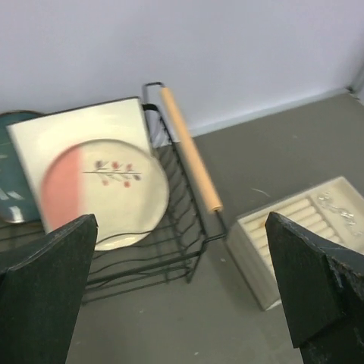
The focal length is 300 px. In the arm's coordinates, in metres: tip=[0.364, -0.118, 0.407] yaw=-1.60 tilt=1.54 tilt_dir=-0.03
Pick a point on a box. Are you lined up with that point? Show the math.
Box: at (265, 265)
Going straight down, the gripper lands at: (171, 352)
Error right in the image ≈ 0.137 m
Error up in the image ≈ 0.100 m
Image right, in the arm's axes = (cos(yaw), sin(yaw)) = (cos(-1.60), sin(-1.60)) = (-0.029, -1.000)
Image up, in the arm's axes = (-sin(yaw), cos(yaw)) = (1.000, -0.029)
Move = error right × image right + error up × image up = 0.137 × (-0.029, -1.000) + 0.100 × (1.000, -0.029) = (0.096, -0.140) m
New position = tip + move = (0.364, -0.118) + (0.096, -0.140) = (0.460, -0.258) m
Length of the move = √(0.096² + (-0.140)²) = 0.170 m
Lined up (within 0.02 m)? 0.170 ≥ 0.02, so no
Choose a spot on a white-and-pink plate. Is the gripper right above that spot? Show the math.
White-and-pink plate: at (107, 190)
Going straight down, the gripper lands at: (171, 352)
Error right in the image ≈ -0.116 m
Error up in the image ≈ 0.226 m
Image right, in the arm's axes = (cos(yaw), sin(yaw)) = (cos(-1.60), sin(-1.60)) = (-0.029, -1.000)
Image up, in the arm's axes = (-sin(yaw), cos(yaw)) = (1.000, -0.029)
Move = error right × image right + error up × image up = -0.116 × (-0.029, -1.000) + 0.226 × (1.000, -0.029) = (0.229, 0.109) m
New position = tip + move = (0.364, -0.118) + (0.229, 0.109) = (0.593, -0.009) m
Length of the move = √(0.229² + 0.109²) = 0.254 m
Lined up (within 0.02 m)? 0.254 ≥ 0.02, so no
